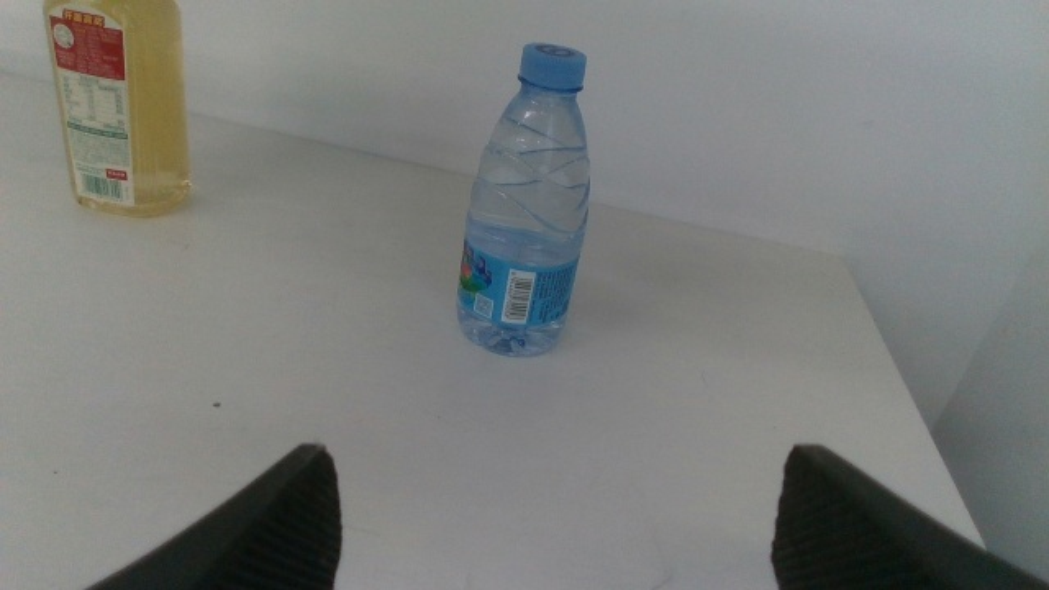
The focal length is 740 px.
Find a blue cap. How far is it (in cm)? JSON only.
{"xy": [551, 63], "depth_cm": 35.0}
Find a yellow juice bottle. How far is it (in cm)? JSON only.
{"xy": [115, 38], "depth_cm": 42.0}
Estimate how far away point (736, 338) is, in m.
0.484
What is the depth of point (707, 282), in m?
0.550
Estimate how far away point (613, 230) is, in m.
0.606
